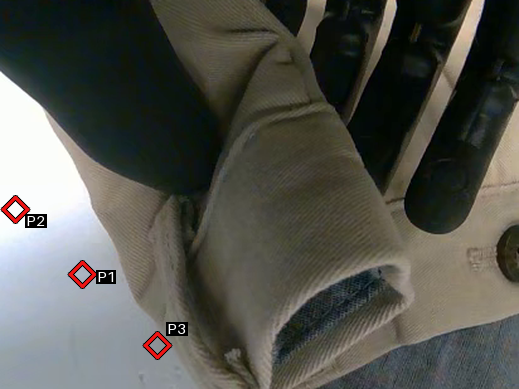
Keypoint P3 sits 14.4cm from the camera.
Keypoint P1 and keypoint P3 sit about 3.0cm from each other.
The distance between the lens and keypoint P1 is 14.7cm.
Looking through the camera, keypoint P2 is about 15.1cm away.
